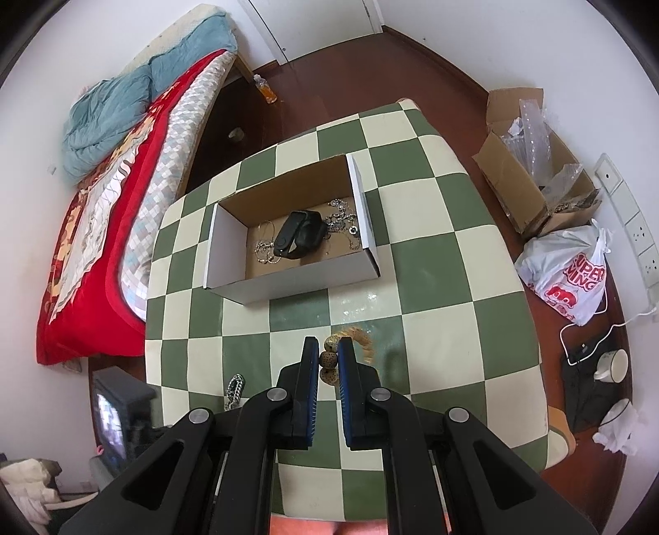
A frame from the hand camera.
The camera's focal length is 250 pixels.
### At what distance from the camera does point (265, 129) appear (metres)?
1.187 metres

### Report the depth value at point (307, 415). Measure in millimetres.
71 millimetres

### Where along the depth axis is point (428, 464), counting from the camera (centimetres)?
4.6 centimetres

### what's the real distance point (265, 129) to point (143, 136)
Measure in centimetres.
66.6 centimetres

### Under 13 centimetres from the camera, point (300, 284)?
no

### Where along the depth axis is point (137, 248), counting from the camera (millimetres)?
456 millimetres

